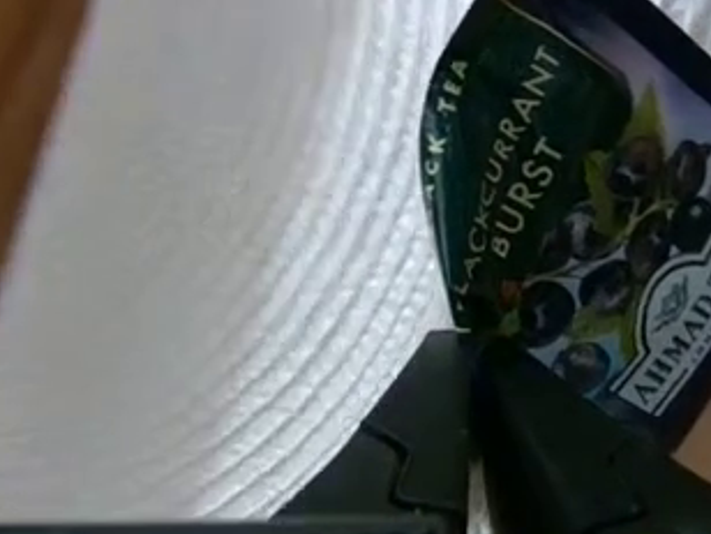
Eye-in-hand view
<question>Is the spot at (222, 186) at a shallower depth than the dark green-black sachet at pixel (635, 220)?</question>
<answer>No</answer>
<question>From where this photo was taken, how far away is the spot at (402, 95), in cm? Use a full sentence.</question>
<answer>The spot at (402, 95) has a depth from the camera of 15cm.</answer>
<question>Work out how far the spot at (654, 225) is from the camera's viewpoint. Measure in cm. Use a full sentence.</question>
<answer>The camera is separated from the spot at (654, 225) by 10cm.</answer>
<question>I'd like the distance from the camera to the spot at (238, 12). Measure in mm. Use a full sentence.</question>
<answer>The range from the camera to the spot at (238, 12) is 169mm.</answer>
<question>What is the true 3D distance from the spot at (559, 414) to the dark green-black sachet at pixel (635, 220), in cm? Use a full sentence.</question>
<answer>Taking depth into account, the spot at (559, 414) and the dark green-black sachet at pixel (635, 220) are 4cm apart.</answer>
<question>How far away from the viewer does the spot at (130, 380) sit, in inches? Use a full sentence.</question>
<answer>Along the camera's viewing axis, the spot at (130, 380) is 7in out.</answer>
